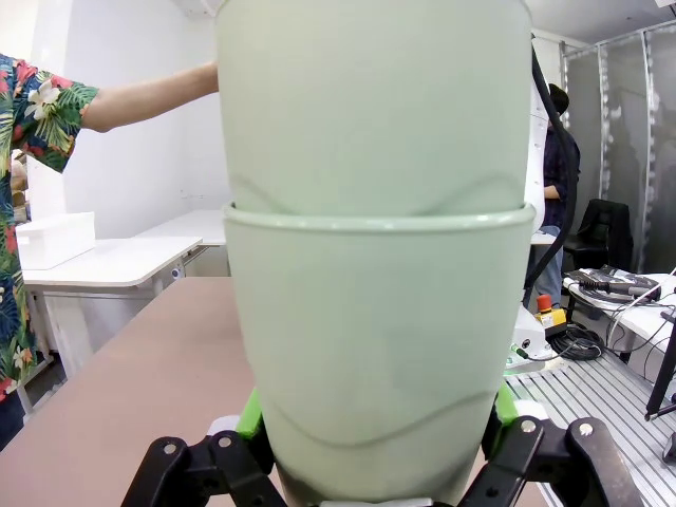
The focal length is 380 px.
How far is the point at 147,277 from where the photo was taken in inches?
39.66

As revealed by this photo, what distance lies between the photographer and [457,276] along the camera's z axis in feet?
0.224

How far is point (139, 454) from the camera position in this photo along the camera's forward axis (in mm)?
341

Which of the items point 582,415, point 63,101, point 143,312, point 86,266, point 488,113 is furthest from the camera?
point 86,266

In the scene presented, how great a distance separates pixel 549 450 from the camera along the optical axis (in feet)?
0.269

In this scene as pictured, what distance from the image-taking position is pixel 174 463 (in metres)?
0.082

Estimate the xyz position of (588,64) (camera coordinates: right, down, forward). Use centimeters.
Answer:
(249.5, -197.4, 291.0)

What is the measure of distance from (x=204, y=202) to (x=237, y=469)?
3497 millimetres

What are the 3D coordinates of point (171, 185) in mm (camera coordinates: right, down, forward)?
(-1372, -618, 2869)

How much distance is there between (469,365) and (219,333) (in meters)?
0.626

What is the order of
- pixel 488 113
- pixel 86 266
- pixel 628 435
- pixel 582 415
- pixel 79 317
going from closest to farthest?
pixel 488 113 < pixel 628 435 < pixel 582 415 < pixel 86 266 < pixel 79 317

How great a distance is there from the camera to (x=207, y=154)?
10.527 ft

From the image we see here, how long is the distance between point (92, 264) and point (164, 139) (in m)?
1.936

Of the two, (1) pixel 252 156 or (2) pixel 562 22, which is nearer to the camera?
(1) pixel 252 156

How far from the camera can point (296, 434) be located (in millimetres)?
87

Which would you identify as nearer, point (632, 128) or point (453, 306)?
point (453, 306)

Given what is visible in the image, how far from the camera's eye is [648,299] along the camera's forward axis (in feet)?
2.730

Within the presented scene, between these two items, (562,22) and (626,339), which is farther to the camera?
(562,22)

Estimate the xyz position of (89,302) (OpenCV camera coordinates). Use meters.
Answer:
(-1.319, 0.217, 1.705)

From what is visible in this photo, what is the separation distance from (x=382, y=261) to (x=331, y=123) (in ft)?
0.083

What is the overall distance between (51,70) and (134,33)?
0.839 metres

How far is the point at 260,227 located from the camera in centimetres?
7.1
